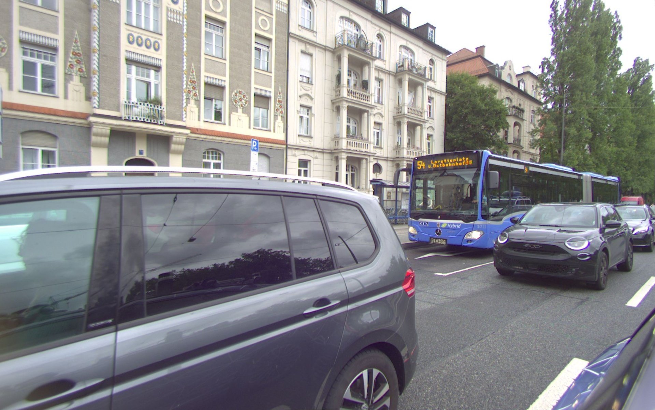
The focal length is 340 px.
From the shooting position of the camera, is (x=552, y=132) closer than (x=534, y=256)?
No

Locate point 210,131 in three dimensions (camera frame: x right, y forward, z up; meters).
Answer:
(-6.66, 20.01, 3.94)

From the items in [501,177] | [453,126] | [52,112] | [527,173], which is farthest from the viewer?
[453,126]

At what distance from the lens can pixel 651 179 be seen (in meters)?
62.0

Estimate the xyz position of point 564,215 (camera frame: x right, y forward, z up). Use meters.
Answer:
(5.67, 7.94, -0.31)

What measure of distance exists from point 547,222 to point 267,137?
18.3 metres

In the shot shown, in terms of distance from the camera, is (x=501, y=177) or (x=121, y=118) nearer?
(x=501, y=177)

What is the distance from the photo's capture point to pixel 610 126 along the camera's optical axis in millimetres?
40668

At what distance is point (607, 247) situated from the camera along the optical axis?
244 inches

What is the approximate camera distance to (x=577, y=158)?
35.1m

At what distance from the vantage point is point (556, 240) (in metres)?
5.95

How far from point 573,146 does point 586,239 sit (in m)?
40.1

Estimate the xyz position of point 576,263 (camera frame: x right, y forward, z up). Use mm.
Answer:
(4303, 5762, -1030)

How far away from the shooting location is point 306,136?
24803mm

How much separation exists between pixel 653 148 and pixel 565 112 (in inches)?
1877

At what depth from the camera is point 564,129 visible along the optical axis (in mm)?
38510

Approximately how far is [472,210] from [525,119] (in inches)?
1841

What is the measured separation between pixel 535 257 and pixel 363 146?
844 inches

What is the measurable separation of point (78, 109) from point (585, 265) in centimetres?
1968

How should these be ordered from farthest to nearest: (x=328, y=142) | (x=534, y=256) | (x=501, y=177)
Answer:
1. (x=328, y=142)
2. (x=501, y=177)
3. (x=534, y=256)

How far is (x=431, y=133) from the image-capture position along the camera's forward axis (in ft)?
116

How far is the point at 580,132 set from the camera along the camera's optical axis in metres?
35.4

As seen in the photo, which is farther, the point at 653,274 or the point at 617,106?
the point at 617,106
